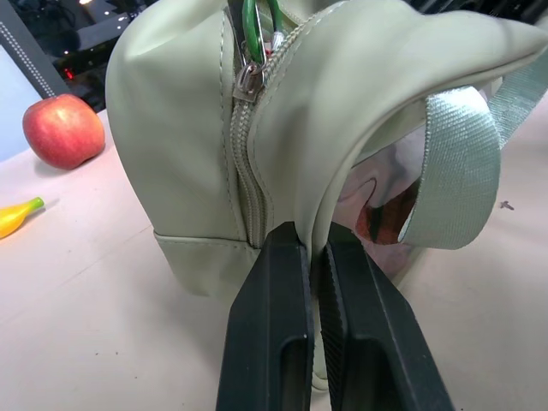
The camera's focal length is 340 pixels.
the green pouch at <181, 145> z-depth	11.5 cm
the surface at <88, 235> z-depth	30.4 cm
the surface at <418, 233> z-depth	9.2 cm
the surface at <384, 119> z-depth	7.2 cm
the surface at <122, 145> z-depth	12.4 cm
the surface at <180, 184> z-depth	12.3 cm
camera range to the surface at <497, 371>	14.4 cm
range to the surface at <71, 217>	33.5 cm
